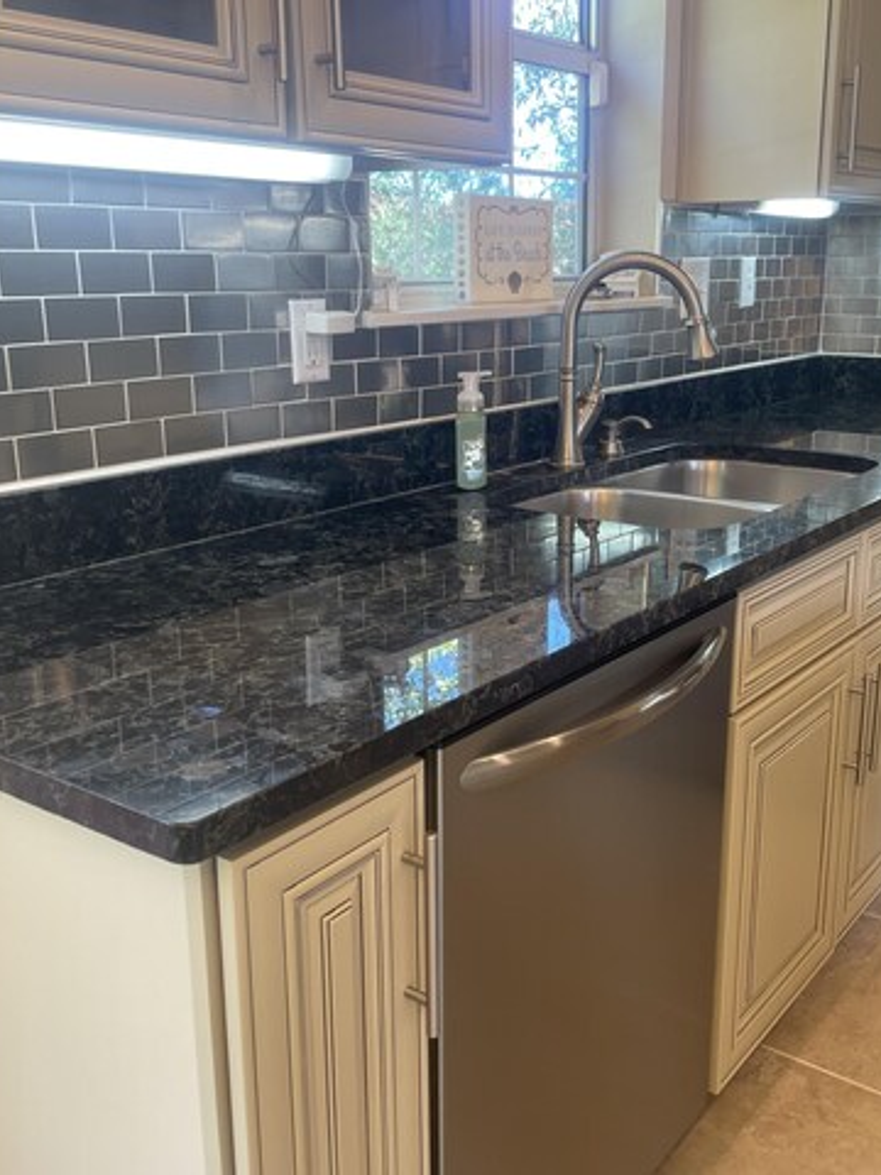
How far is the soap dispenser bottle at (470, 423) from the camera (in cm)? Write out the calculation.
Endpoints: (470, 371), (472, 490)
Physical span ≈ 19.5 cm
Span in the image = √((472 − 470)² + (490 − 371)²) = 119 px
Focal length ≈ 1220 px
Depth = focal length × physical span / span in the image = 1220 × 19.5 / 119 = 199.9 cm
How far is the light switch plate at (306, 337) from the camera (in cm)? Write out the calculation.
Endpoints: (305, 298), (313, 384)
Physical span ≈ 12.3 cm
Span in the image = √((313 − 305)² + (384 − 298)²) = 86 px
Depth = focal length × physical span / span in the image = 1220 × 12.3 / 86 = 174.5 cm
